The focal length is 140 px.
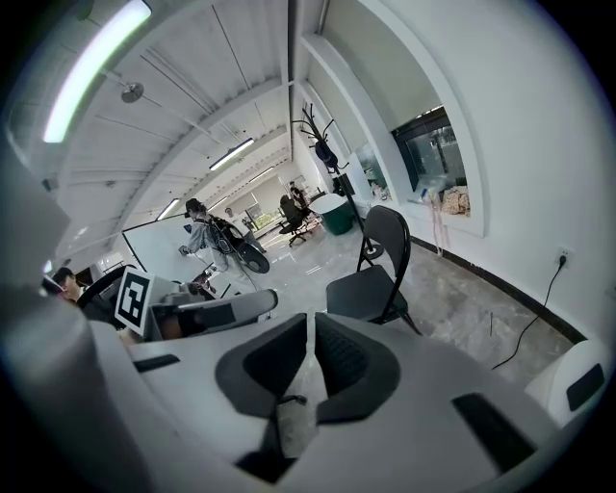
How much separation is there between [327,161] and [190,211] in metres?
1.56

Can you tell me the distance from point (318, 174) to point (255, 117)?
6.923ft

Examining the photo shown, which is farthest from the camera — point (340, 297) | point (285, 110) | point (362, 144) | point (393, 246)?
point (285, 110)

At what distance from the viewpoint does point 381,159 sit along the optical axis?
1203mm

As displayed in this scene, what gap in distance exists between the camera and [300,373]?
87.4 centimetres

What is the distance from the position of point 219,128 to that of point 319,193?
309.4 cm

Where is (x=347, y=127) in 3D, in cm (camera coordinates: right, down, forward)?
(48.7, -155.2, 158.1)

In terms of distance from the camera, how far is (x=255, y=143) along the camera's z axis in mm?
3345

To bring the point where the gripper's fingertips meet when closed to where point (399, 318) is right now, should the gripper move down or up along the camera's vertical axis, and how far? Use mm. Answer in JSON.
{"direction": "down", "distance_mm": 460}

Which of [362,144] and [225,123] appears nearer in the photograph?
[362,144]

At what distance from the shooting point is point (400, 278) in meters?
0.46

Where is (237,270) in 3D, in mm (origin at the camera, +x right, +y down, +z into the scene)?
(-848, 284, 1562)

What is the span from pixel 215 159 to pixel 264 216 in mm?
2454

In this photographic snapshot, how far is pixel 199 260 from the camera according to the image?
1768 millimetres

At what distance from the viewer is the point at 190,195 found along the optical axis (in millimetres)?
3619

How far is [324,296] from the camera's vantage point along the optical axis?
1.49m

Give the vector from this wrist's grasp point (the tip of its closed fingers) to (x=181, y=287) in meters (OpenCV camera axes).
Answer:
(-0.165, 0.003, 0.046)

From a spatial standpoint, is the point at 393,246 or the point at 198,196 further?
the point at 198,196

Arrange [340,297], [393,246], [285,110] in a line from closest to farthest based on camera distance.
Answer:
[393,246]
[340,297]
[285,110]

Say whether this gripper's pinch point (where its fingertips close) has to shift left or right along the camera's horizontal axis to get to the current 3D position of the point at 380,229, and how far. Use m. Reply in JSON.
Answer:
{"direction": "right", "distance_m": 0.321}

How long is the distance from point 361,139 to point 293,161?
3.70 metres

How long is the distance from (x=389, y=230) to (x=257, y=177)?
512.7 centimetres

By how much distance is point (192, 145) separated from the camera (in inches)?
75.74

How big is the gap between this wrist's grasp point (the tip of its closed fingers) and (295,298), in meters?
1.73

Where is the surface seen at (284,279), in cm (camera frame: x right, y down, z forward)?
(-42.5, 55.1, 228.5)

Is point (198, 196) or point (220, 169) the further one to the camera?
point (198, 196)

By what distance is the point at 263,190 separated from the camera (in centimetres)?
481.6
